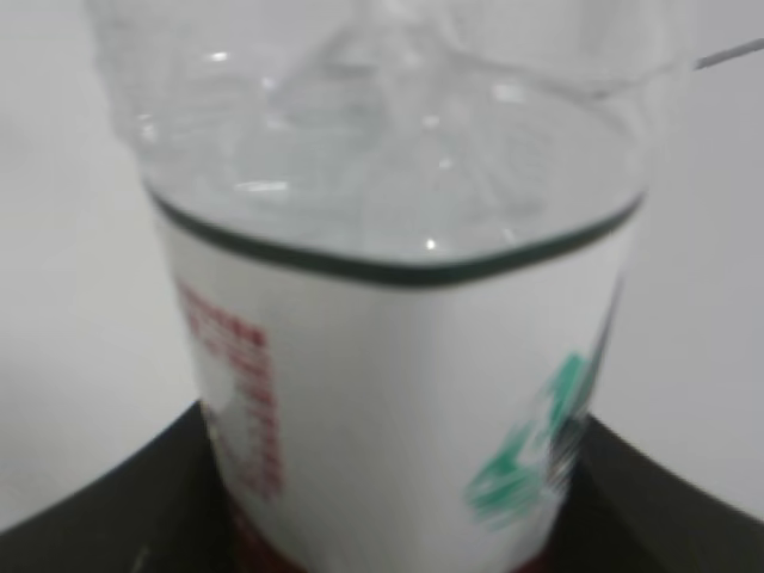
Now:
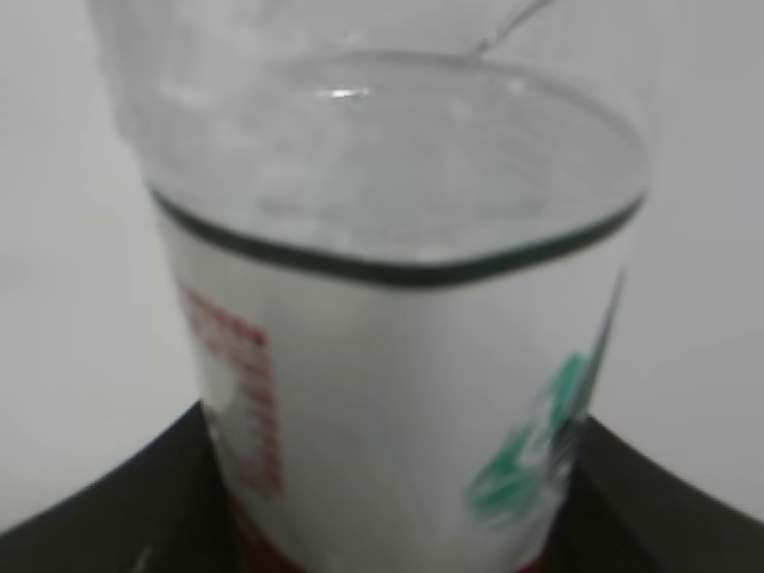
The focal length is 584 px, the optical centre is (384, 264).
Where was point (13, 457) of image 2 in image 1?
[19, 345]
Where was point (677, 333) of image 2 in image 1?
[670, 430]
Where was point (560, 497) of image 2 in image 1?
on the gripper
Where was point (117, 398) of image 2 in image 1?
[124, 320]
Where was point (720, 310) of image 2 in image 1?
[715, 422]
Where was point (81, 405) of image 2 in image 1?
[91, 315]
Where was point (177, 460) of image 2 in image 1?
on the gripper
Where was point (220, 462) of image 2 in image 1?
on the gripper
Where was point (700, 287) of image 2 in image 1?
[702, 395]
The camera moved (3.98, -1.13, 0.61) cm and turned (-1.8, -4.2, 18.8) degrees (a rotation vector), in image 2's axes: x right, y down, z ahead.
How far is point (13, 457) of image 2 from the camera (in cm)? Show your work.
Same point in image 1: (19, 345)
Lens distortion: small
Corrected for the turn = (19, 345) rotated by (1.8, 4.2, -18.8) degrees = (117, 425)
Shift in x = 117 - 13 = 104 px
Pixels from centre = 117 - 384 = -267 px
Depth = (focal length * move right - pixels from centre * move ahead) / shift = (584 * 3.98 - (-267) * 0.61) / 104 = (2324.32 - (-162.87)) / 104 = 2487.19 / 104 = 23.9 cm
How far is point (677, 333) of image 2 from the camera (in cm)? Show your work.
Same point in image 1: (670, 430)
Lens distortion: small
Corrected for the turn = (670, 430) rotated by (1.8, 4.2, -18.8) degrees = (760, 306)
Shift in x = 760 - 677 = 83 px
Pixels from centre = 760 - 384 = 376 px
Depth = (focal length * move right - pixels from centre * move ahead) / shift = (584 * 3.98 - 376 * 0.61) / 83 = (2324.32 - 229.36) / 83 = 2094.96 / 83 = 25.2 cm
